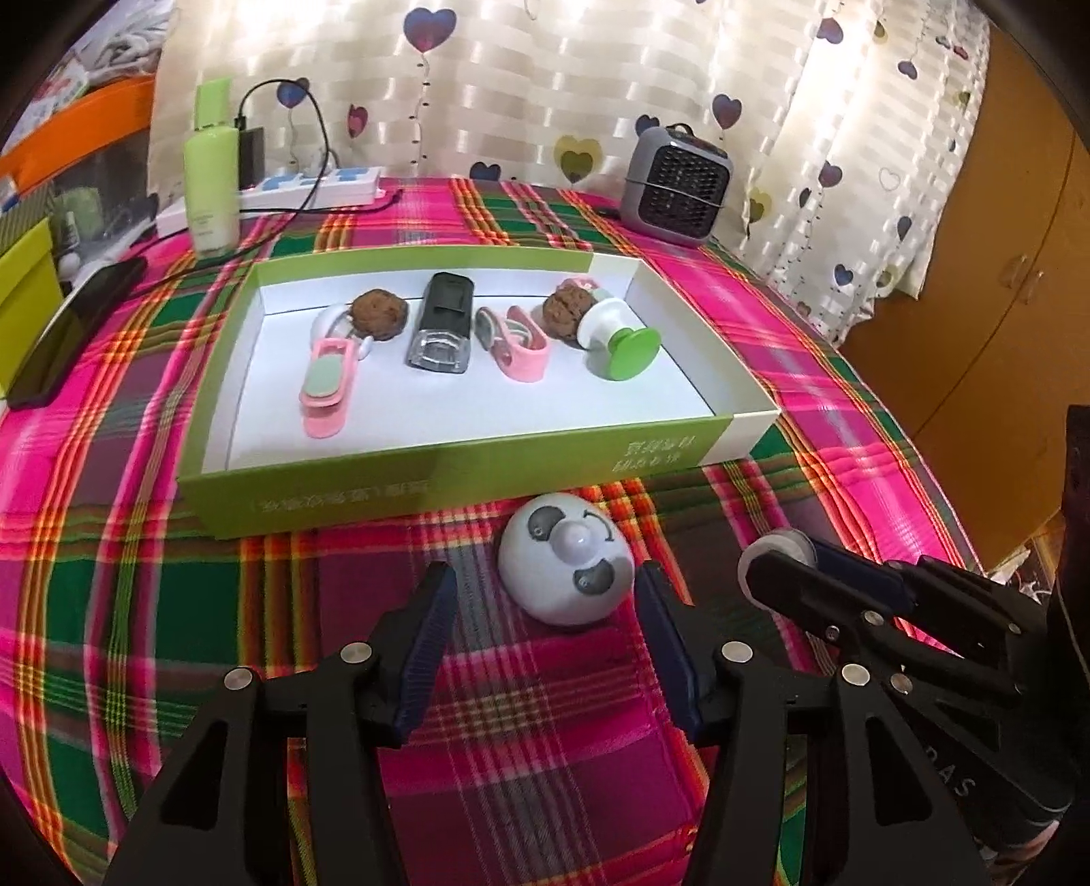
<question>If the grey mini heater were put where the white egg-shaped panda-face gadget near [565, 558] is and the white egg-shaped panda-face gadget where the grey mini heater is, would the white egg-shaped panda-face gadget be moving toward the camera?
1. yes
2. no</question>
<answer>2.</answer>
<question>Which of the white egg-shaped panda-face gadget or the grey mini heater would a compact lightbox more easily hold for photographing?
1. the white egg-shaped panda-face gadget
2. the grey mini heater</question>
<answer>1.</answer>
<question>Which would take more copies to span the length of a table: the grey mini heater or the white egg-shaped panda-face gadget?
1. the white egg-shaped panda-face gadget
2. the grey mini heater</question>
<answer>1.</answer>
<question>Is it false that the white egg-shaped panda-face gadget is closer to the camera than the grey mini heater?
1. yes
2. no</question>
<answer>2.</answer>
